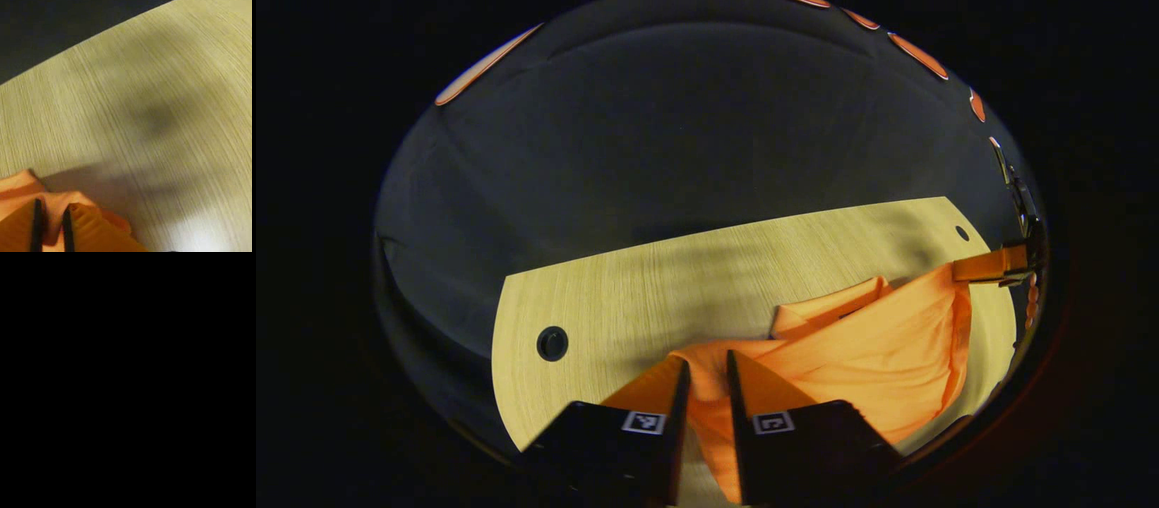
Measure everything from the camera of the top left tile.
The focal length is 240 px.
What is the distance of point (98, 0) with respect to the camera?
0.233 metres

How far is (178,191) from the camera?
20.3 cm

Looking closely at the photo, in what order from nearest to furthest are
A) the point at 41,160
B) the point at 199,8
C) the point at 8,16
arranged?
1. the point at 8,16
2. the point at 41,160
3. the point at 199,8

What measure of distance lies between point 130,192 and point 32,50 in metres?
0.220

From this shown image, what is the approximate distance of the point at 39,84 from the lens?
279 mm

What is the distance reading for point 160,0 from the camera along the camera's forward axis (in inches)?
11.02

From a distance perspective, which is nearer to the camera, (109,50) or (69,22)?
(69,22)

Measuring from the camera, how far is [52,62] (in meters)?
0.289

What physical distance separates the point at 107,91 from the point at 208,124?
4.65 inches

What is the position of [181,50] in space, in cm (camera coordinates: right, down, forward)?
(7.3, -9.8, 26.0)

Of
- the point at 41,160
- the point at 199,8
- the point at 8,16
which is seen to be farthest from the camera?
the point at 199,8

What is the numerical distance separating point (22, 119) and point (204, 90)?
21.7 centimetres

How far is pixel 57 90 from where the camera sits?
271 mm

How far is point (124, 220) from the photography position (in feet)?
0.650

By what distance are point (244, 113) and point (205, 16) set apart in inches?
6.20

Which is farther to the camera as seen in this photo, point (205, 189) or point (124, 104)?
point (124, 104)

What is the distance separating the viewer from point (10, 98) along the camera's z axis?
28.0 cm

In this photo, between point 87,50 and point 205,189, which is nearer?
point 205,189

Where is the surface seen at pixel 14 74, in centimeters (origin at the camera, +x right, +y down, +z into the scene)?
(-15.0, -8.0, 28.2)

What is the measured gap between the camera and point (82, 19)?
9.84 inches

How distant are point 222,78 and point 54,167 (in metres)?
0.213

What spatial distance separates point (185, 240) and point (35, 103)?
9.66 inches

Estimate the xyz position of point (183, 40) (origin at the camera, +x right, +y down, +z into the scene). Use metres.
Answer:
(0.079, -0.113, 0.264)
